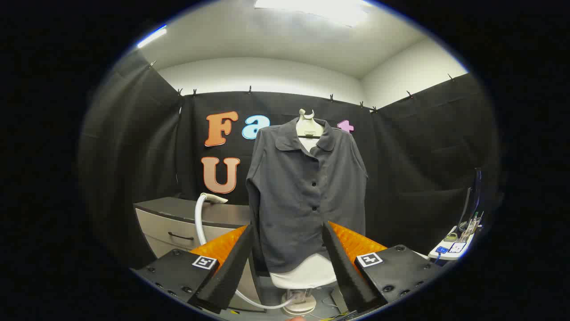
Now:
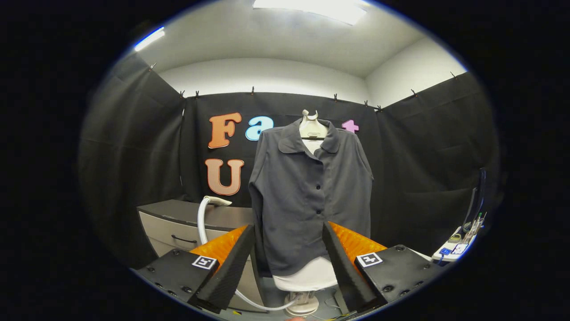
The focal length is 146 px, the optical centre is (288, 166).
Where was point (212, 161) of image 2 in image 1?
[208, 159]
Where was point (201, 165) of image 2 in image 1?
[197, 163]
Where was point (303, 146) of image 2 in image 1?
[299, 144]
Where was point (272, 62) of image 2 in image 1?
[269, 62]
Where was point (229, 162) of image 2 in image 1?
[225, 160]
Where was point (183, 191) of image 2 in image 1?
[179, 188]
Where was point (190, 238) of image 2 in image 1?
[187, 235]
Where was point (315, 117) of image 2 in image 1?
[311, 116]
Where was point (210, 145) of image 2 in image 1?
[206, 143]
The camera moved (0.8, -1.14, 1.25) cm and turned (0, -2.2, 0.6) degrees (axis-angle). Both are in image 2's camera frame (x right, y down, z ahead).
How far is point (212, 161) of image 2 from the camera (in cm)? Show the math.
Match in image 1: (208, 159)
Lens distortion: too large to triangulate
Estimated depth ≈ 102.3 cm
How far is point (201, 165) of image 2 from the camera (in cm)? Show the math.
Match in image 1: (197, 163)
Lens distortion: too large to triangulate
Estimated depth ≈ 104.4 cm
